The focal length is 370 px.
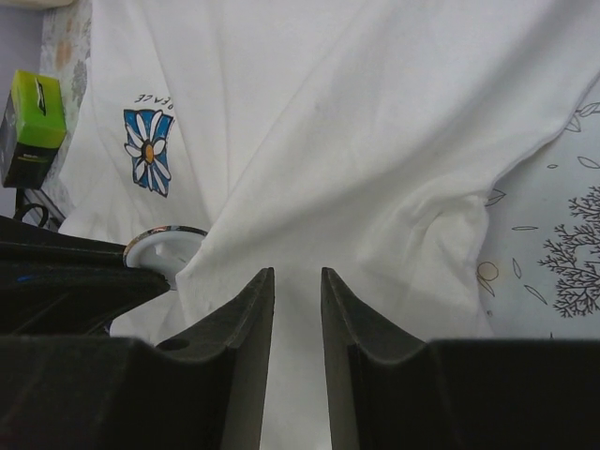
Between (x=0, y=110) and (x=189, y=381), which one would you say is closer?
(x=189, y=381)

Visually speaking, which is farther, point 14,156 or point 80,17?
point 14,156

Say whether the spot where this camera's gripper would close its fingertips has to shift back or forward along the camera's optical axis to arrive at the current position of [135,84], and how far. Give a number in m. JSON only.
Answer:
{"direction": "forward", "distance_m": 0.181}

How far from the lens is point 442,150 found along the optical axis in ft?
0.492

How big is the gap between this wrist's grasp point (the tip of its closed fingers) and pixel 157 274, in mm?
60

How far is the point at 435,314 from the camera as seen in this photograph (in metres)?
0.158

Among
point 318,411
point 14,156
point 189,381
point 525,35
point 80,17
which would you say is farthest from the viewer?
point 14,156

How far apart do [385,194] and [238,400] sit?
11.5cm

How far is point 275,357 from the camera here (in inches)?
8.01

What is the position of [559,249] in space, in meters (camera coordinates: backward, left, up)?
(-0.140, -0.099, -0.008)

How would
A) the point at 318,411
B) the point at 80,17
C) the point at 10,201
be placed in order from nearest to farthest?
1. the point at 318,411
2. the point at 80,17
3. the point at 10,201

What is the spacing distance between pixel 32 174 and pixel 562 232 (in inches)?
28.74

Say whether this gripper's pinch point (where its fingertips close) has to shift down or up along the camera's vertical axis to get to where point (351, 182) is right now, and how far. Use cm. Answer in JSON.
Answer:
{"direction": "up", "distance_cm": 3.9}

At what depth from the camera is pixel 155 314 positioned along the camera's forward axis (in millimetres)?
326

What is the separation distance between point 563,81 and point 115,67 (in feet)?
1.206

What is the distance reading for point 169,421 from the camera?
42 millimetres

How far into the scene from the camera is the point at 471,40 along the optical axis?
0.467ft

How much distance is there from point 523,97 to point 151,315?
0.318 m

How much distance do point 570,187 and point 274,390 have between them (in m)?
0.177

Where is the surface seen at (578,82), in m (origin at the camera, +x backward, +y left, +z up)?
(-0.135, -0.103, 0.055)

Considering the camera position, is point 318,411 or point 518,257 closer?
point 518,257

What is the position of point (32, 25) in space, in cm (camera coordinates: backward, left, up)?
(-65.7, 48.3, 36.7)

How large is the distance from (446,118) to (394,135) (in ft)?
0.069

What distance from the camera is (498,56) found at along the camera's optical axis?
13.8cm

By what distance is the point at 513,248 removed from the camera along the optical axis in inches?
5.92

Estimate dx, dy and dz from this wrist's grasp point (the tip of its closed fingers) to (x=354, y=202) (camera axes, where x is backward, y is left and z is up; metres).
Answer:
(-0.015, -0.026, 0.031)

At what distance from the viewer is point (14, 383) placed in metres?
0.032
